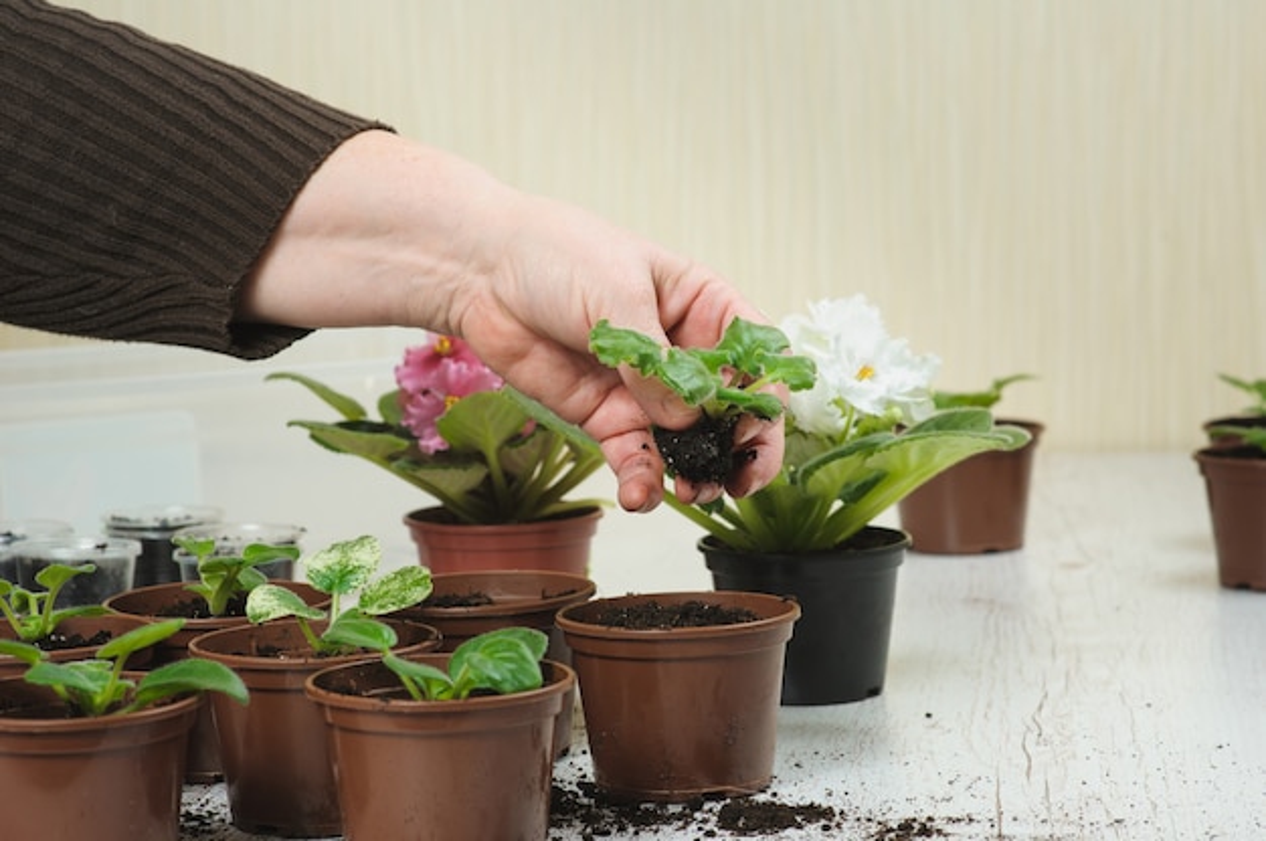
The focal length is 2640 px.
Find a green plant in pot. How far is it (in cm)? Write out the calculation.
Position in the image: (840, 494)
Endpoints: (791, 700), (876, 308)
Apparent size = √((876 - 791)² + (700 - 308)²) = 401 px
Real size ≈ 16.8 cm
Distance from the camera = focal length × real size / apparent size = 2640 × 16.8 / 401 = 110.6 cm
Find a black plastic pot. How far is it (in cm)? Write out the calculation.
Position in the image: (826, 609)
Endpoints: (712, 538), (884, 678)
Apparent size = √((884 - 712)² + (678 - 538)²) = 222 px
Real size ≈ 9.2 cm
Distance from the camera = focal length × real size / apparent size = 2640 × 9.2 / 222 = 109.4 cm
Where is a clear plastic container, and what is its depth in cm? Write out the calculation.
Position in the image: (239, 542)
Endpoints: (174, 552), (298, 542)
Apparent size = √((298 - 174)² + (552 - 542)²) = 124 px
Real size ≈ 5.7 cm
Distance from the camera = focal length × real size / apparent size = 2640 × 5.7 / 124 = 121.4 cm
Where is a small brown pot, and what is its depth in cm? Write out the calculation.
Position in the image: (682, 698)
Endpoints: (585, 716), (781, 678)
Apparent size = √((781 - 585)² + (716 - 678)²) = 200 px
Real size ≈ 7.2 cm
Distance from the camera = focal length × real size / apparent size = 2640 × 7.2 / 200 = 95.0 cm
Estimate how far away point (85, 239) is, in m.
0.975
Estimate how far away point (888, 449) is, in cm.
107.2
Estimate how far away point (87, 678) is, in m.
0.859
